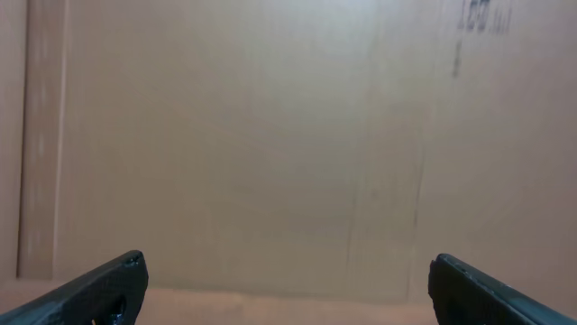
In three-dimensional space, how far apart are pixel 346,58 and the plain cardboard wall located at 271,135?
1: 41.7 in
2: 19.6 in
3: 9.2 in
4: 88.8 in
3: 9.2 in
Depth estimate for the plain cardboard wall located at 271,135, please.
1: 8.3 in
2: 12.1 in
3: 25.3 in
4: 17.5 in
3: 25.3 in
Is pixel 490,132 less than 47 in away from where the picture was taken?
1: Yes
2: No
1: Yes
